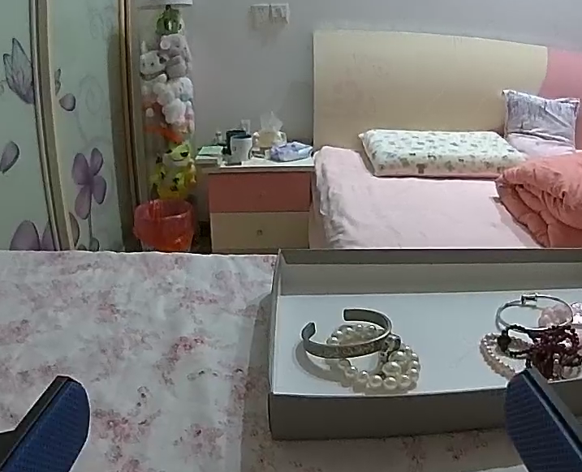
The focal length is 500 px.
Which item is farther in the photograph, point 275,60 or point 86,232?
point 275,60

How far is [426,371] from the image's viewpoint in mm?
337

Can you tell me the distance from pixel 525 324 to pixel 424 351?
102 millimetres

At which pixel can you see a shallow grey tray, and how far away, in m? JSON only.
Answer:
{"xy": [478, 414], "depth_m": 0.269}

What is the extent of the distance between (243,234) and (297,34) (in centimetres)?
96.2

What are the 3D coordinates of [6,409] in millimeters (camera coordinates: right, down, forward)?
(-192, 117, 285)

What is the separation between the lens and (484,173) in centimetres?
189.8

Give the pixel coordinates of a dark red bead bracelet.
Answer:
(551, 349)

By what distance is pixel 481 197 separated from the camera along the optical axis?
5.657 ft

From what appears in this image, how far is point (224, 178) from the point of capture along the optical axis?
6.855 ft

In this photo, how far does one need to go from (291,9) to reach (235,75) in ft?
1.348

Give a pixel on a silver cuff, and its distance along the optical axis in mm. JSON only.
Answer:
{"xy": [348, 336], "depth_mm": 373}

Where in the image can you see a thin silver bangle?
(527,312)

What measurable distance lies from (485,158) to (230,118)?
118.0 cm

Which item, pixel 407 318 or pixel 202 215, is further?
pixel 202 215

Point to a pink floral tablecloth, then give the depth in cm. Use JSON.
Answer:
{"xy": [56, 357], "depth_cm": 34.6}

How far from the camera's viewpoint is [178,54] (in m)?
2.040

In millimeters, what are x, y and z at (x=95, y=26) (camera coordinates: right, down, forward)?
(-799, -853, 1806)

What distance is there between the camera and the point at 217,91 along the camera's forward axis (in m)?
2.284

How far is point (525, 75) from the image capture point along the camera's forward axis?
86.15 inches

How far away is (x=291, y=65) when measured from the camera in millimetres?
2251

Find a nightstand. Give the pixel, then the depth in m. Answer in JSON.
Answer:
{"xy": [259, 203], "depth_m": 2.120}

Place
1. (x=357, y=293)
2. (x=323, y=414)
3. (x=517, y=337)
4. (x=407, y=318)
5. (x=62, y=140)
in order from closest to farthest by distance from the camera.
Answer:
(x=323, y=414), (x=517, y=337), (x=407, y=318), (x=357, y=293), (x=62, y=140)
